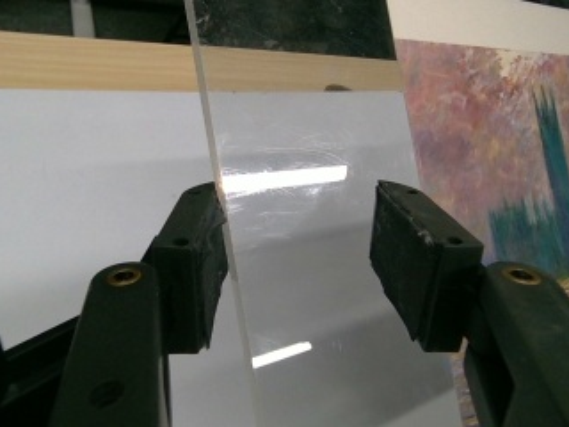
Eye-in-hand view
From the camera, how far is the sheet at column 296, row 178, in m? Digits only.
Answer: 0.121
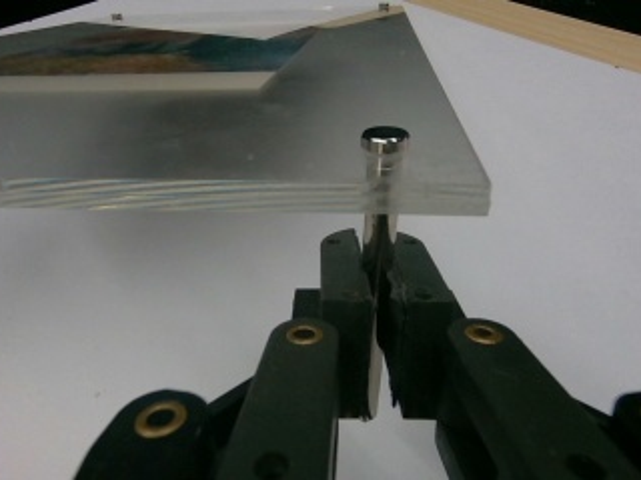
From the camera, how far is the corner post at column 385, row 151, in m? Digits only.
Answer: 0.075
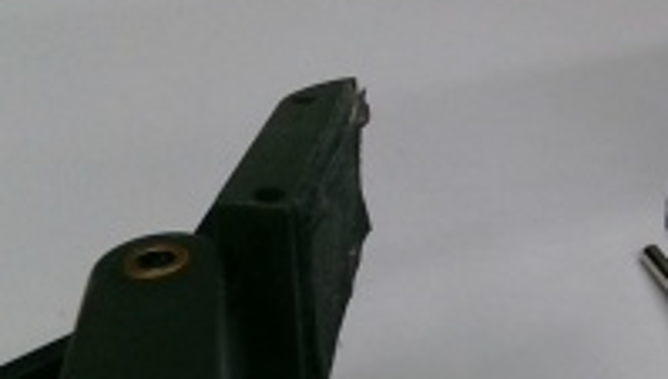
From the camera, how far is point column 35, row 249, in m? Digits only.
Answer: 0.196
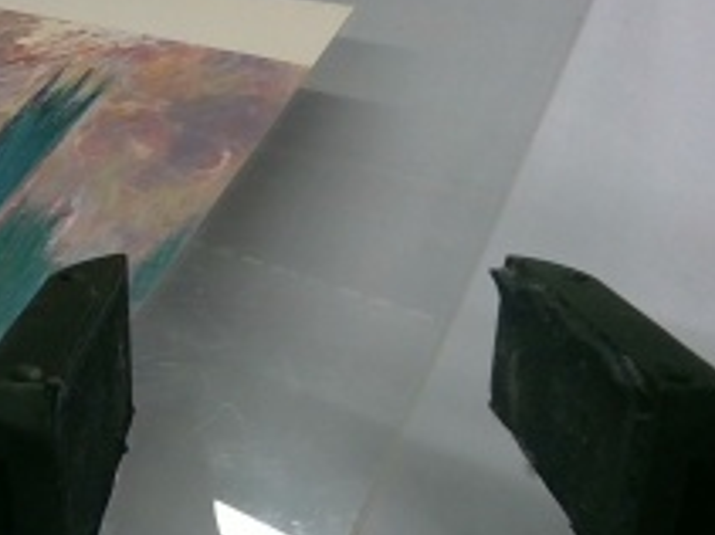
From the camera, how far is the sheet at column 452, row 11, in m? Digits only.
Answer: 0.196
